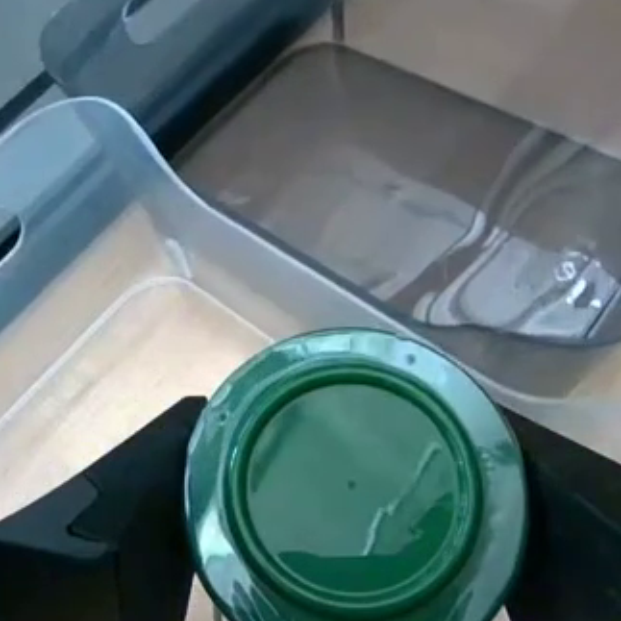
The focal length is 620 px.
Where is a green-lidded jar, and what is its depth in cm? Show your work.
Position in the image: (358, 491)
Edges: (185, 497), (523, 492)
Apparent size = sqrt((523 - 185)^2 + (497 - 492)^2) = 338 px
Real size ≈ 4.2 cm
Depth = focal length * real size / apparent size = 620 * 4.2 / 338 = 7.7 cm
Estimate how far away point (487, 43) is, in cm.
27.5
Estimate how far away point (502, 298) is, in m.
0.218
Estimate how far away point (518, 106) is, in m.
0.256
